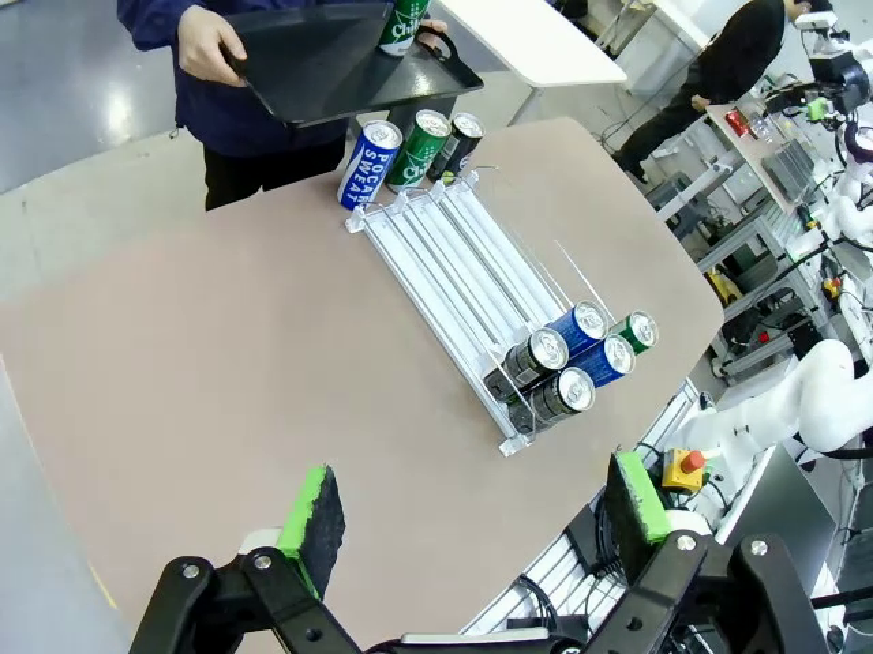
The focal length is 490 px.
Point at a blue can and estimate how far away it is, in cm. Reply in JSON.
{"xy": [379, 139], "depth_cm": 57.8}
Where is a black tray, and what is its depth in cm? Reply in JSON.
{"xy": [317, 68], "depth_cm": 63.2}
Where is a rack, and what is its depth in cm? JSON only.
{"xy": [480, 289], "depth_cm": 69.9}
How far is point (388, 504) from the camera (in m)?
0.526
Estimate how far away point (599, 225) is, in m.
0.911
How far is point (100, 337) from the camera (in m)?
0.463
